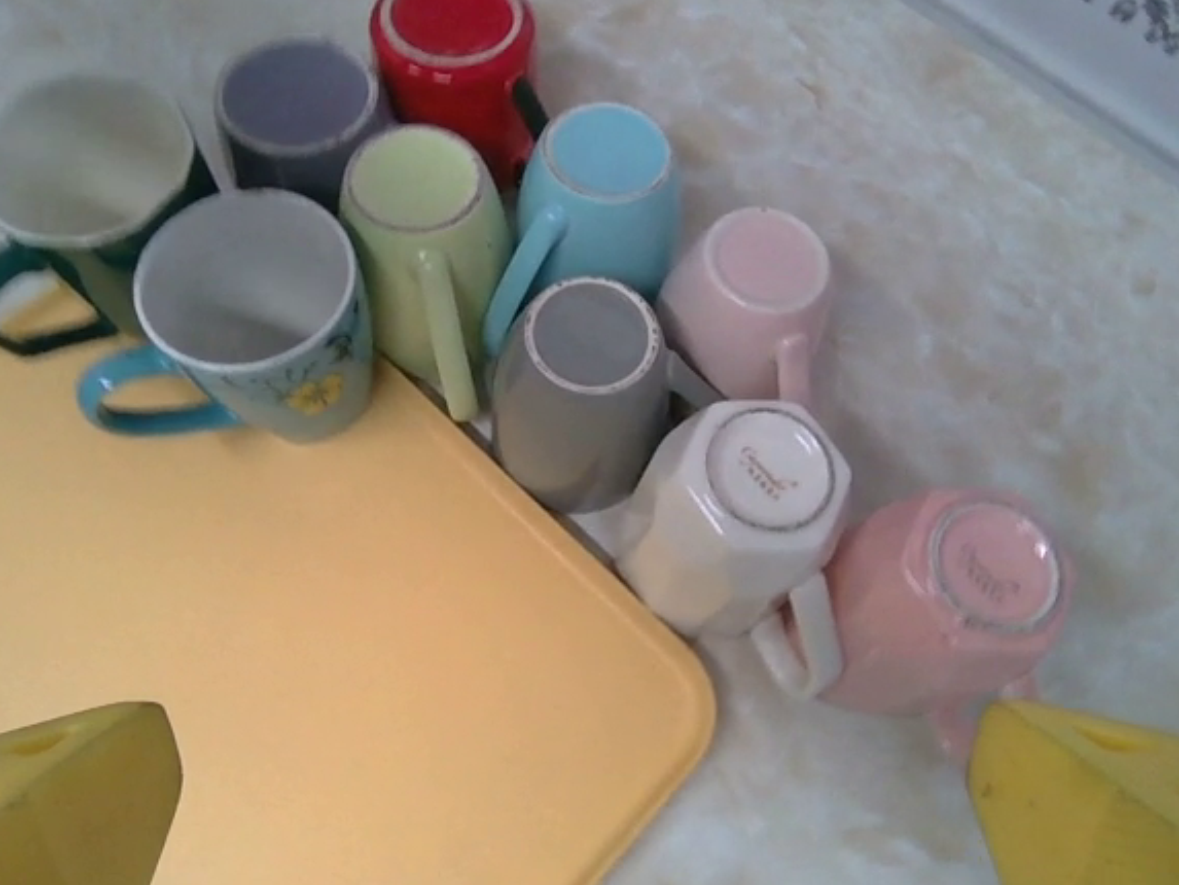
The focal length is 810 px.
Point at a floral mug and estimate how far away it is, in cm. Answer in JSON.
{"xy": [252, 315], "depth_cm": 36.5}
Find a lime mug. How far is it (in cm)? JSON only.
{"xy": [422, 204], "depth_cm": 32.8}
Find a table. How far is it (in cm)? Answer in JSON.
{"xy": [879, 204], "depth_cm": 47.6}
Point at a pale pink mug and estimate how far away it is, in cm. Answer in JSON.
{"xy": [745, 289], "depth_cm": 32.3}
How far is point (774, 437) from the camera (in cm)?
28.9
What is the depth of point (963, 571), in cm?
27.5
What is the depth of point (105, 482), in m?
0.373
